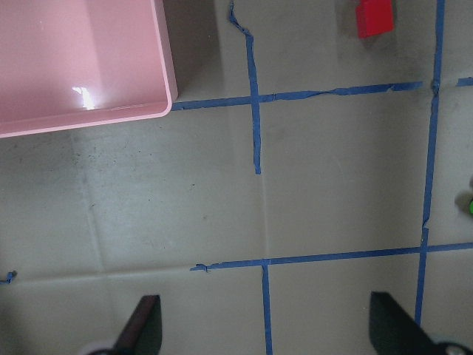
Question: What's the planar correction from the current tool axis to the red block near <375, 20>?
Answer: 14.7 cm to the right and 21.3 cm up

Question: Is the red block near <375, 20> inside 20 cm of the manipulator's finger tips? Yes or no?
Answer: No

